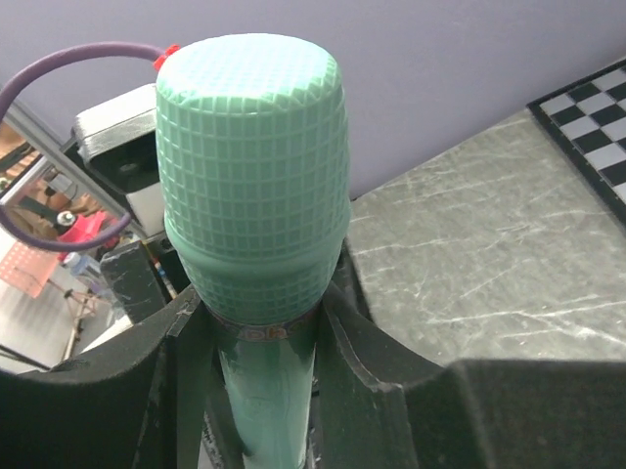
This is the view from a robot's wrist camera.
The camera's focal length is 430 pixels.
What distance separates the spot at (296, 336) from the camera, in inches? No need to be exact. Approximately 4 in.
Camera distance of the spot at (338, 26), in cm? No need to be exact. Approximately 64 cm.
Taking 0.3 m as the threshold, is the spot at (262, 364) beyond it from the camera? No.
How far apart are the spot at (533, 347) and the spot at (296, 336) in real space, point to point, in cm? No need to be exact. Approximately 44 cm.
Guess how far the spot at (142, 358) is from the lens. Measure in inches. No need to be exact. Approximately 3 in.
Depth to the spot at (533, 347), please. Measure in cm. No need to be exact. Approximately 47 cm.
